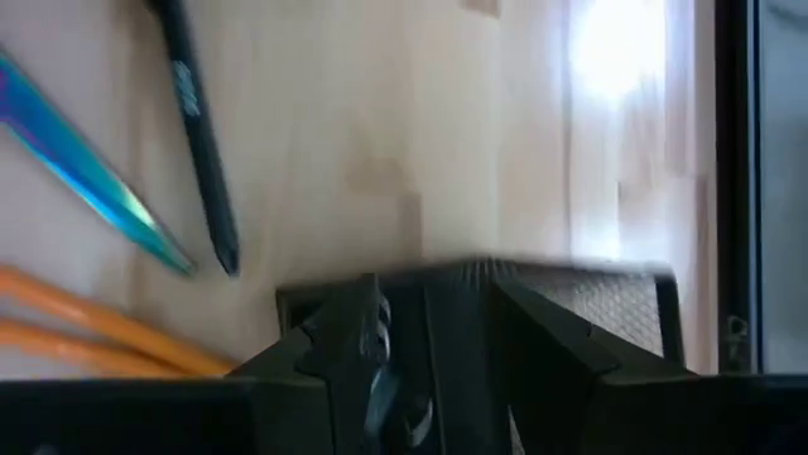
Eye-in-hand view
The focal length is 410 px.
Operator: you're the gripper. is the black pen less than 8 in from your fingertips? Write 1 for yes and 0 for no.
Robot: 1
